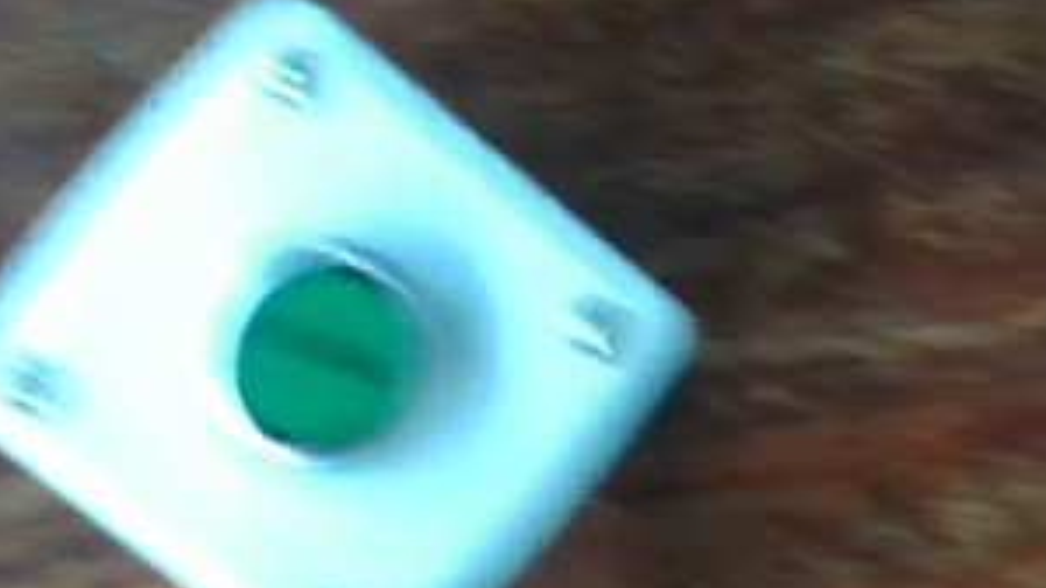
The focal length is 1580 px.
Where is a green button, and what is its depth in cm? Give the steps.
Pixel: (327, 344)
Endpoints: (287, 443), (370, 277)
Size in the image = √((370 - 287)² + (443 - 277)²) = 186 px
True size ≈ 2.3 cm
Distance = focal length · true size / size in the image = 1580 · 2.3 / 186 = 19.5 cm
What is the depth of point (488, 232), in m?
0.205
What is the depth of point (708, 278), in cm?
28.3
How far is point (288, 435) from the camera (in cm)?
19.5
